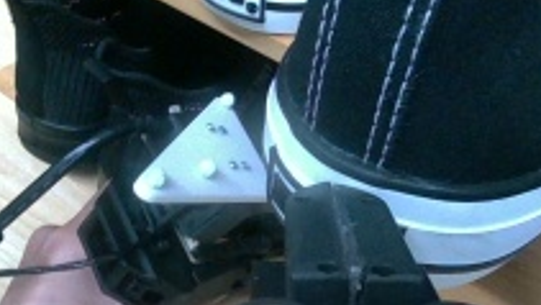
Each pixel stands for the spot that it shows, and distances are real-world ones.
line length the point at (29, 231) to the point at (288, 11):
0.266 m
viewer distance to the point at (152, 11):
0.352 m
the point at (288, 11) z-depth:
0.185 m
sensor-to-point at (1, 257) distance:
0.355 m
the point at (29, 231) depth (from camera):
0.367 m
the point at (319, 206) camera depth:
0.110 m
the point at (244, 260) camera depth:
0.278 m
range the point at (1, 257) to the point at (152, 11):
0.185 m
